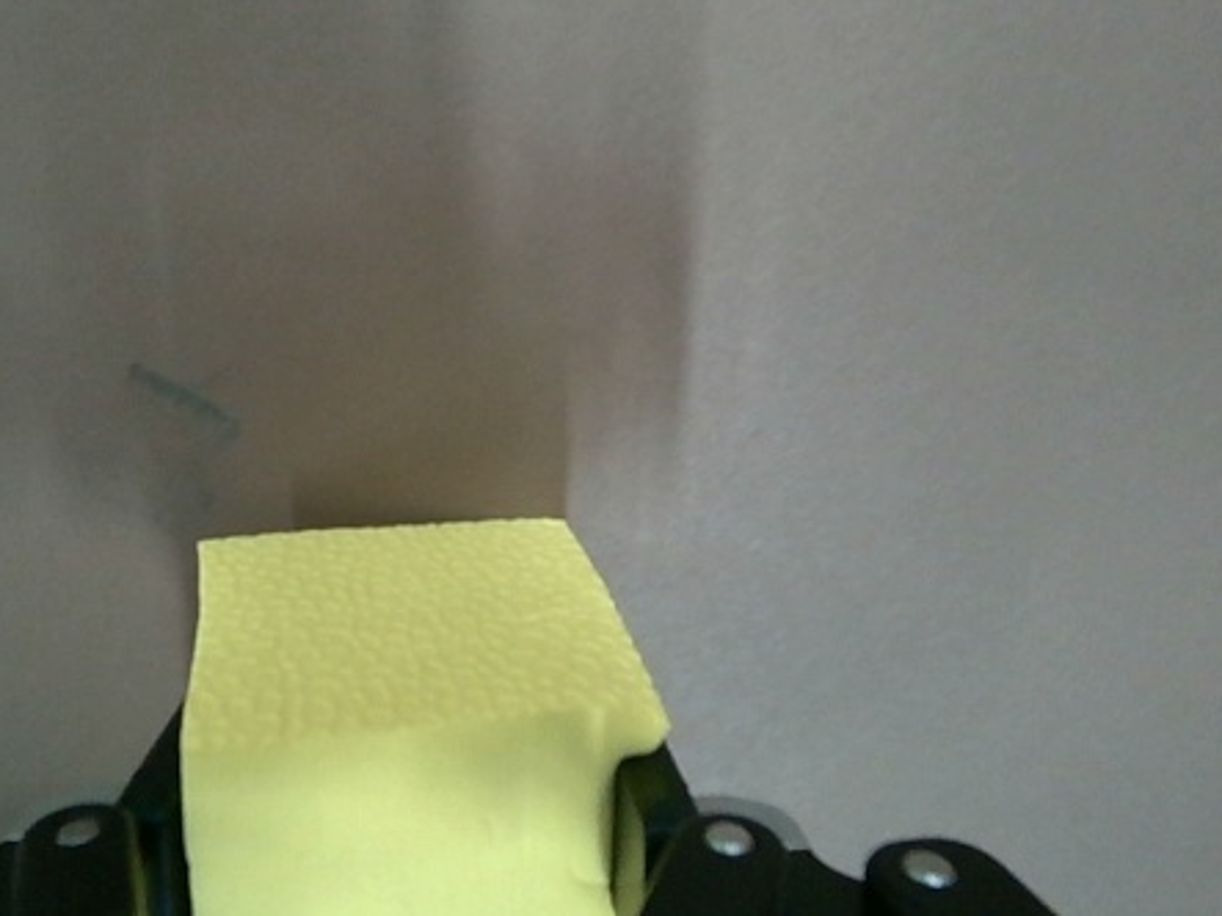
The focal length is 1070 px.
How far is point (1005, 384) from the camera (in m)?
0.176
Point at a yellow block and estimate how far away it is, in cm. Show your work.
Location: (417, 702)
Endpoints: (183, 773), (611, 773)
Apparent span = 611 − 183 = 428 px
Real span ≈ 4.9 cm
Depth = focal length × real span ÷ apparent span = 1070 × 4.9 ÷ 428 = 12.2 cm
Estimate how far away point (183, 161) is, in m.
0.164
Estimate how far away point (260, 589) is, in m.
0.149
